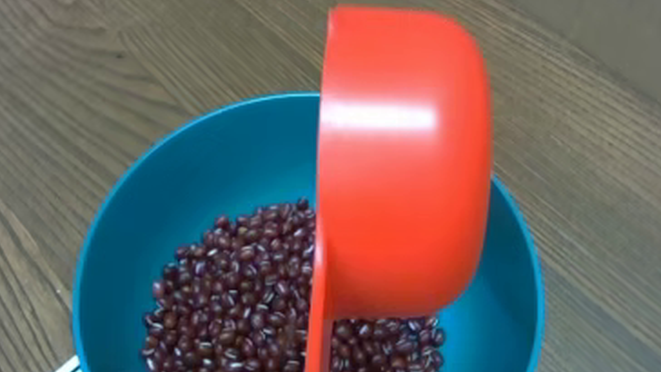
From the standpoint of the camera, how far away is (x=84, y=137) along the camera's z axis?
372mm

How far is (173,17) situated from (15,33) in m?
0.11

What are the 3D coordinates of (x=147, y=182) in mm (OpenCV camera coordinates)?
(-74, -1, 242)

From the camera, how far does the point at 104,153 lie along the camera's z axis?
365 millimetres

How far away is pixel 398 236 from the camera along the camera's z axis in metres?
0.10

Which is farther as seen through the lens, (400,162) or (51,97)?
(51,97)

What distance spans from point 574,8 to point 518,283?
27.8 centimetres

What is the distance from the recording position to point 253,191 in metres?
0.28

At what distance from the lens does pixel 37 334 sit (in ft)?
0.98

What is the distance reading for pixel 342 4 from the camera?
1.492ft

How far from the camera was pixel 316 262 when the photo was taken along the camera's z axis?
96 mm

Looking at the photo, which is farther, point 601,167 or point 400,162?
point 601,167

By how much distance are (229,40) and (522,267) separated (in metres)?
0.28

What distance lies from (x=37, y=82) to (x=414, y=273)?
0.37 m

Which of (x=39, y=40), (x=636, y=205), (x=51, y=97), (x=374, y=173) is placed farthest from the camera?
(x=39, y=40)

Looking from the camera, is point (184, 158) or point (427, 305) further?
point (184, 158)

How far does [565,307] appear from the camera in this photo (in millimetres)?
319

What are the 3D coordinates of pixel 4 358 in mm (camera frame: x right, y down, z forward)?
(-164, 87, 290)

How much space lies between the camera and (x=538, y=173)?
372 millimetres

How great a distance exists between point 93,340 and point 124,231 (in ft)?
0.16

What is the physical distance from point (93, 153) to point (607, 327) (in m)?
0.32

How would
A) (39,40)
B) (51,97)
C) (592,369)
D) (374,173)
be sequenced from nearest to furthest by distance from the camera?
(374,173), (592,369), (51,97), (39,40)

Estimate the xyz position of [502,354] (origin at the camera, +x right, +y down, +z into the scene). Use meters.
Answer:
(0.065, 0.064, 0.219)
